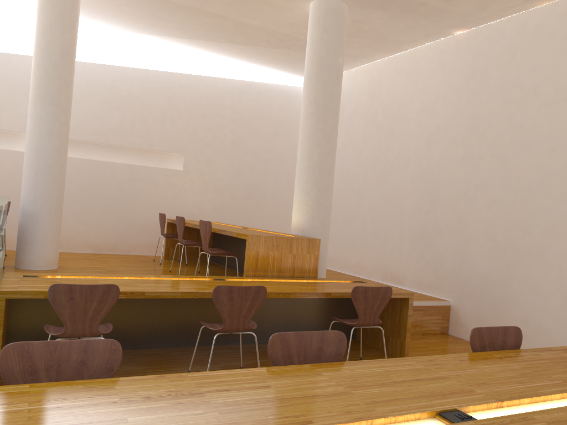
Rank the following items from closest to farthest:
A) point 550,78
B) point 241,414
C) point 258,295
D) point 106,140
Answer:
point 241,414 < point 258,295 < point 550,78 < point 106,140

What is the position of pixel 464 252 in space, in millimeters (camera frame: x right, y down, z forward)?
(2007, 444, 5433)

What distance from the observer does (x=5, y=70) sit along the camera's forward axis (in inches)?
264

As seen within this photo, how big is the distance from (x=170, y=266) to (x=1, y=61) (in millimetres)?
3634

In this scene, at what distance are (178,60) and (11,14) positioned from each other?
2.36m

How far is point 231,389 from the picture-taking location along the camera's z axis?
1.62 metres

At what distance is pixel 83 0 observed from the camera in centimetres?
607

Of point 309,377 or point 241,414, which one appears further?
point 309,377

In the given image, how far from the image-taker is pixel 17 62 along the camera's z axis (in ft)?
22.2

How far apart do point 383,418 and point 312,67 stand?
4.39 meters

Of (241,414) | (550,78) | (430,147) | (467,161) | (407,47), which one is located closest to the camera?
(241,414)

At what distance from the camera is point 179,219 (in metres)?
5.75

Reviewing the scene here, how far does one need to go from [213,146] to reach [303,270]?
13.0 ft

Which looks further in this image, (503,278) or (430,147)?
(430,147)

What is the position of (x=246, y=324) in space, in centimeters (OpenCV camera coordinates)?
(-25, 76, 333)

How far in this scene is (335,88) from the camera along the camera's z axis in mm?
5296

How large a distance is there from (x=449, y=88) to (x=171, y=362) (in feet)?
14.4

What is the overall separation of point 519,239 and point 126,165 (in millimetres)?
5477

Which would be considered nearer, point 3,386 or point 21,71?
point 3,386

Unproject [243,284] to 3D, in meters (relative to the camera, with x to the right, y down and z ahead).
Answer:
(-0.32, 0.58, 3.93)

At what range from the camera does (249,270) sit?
4454mm

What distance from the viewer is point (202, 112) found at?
313 inches

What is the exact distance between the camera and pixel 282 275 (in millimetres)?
4607
